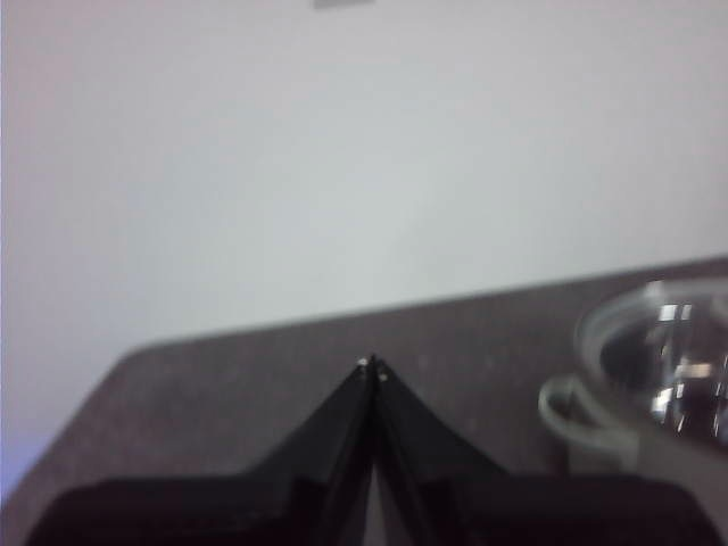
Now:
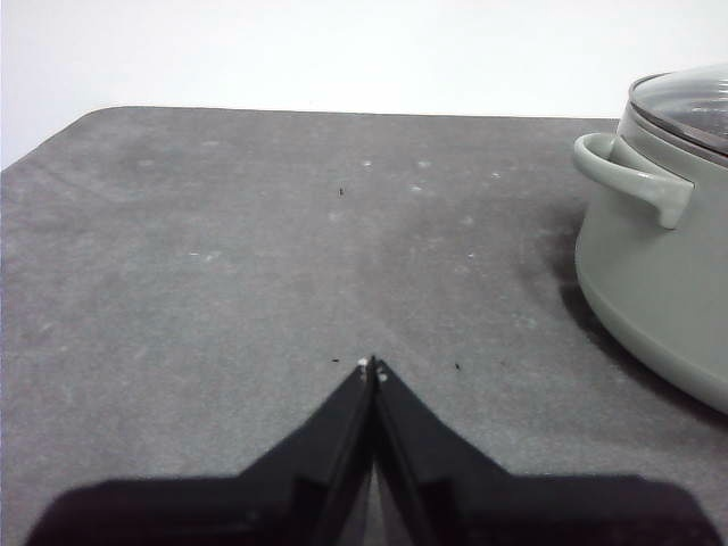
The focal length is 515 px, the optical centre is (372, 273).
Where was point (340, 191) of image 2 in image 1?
hidden
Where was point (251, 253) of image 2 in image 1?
hidden
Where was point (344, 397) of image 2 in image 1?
on the gripper
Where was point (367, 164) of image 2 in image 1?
hidden
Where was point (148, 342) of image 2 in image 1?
out of view
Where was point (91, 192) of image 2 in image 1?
[134, 454]
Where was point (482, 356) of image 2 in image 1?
out of view
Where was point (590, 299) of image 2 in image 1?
hidden
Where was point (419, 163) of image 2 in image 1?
[418, 362]
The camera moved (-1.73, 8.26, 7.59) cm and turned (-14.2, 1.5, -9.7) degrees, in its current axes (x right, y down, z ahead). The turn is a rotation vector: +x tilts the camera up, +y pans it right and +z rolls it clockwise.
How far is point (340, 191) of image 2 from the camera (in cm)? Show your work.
In image 1: hidden, so can't triangulate
Depth ≈ 51.5 cm
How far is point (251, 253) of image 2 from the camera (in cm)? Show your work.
In image 1: hidden, so can't triangulate
Depth ≈ 41.0 cm
